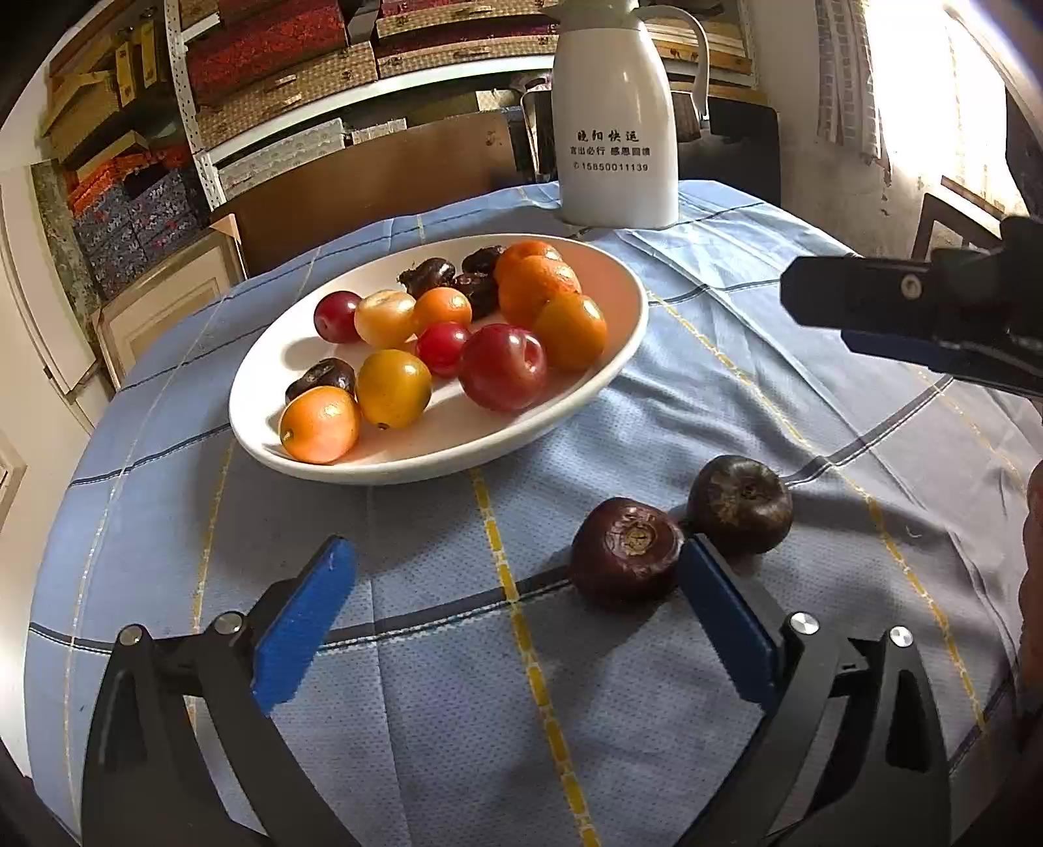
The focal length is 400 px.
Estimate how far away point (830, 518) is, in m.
0.129
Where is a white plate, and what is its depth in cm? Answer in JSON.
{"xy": [291, 339], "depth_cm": 26.1}
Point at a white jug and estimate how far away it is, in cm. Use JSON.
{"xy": [613, 107], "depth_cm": 28.9}
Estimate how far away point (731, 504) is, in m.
0.125
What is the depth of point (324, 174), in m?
0.849
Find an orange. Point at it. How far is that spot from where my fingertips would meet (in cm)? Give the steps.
Where the fingertips would meet: at (515, 533), depth ≈ 13.1 cm
Orange: at (570, 328), depth ≈ 18.2 cm
Forward = object depth - fingertip depth = 18.2 - 13.1 = 5.1 cm
Right of the fingertips ≈ 2.6 cm
Down from the fingertips ≈ -8.2 cm
Straight-line distance = √(forward² + right² + down²) = √(5.1² + 2.6² + (-8.2)²) = 10.0 cm
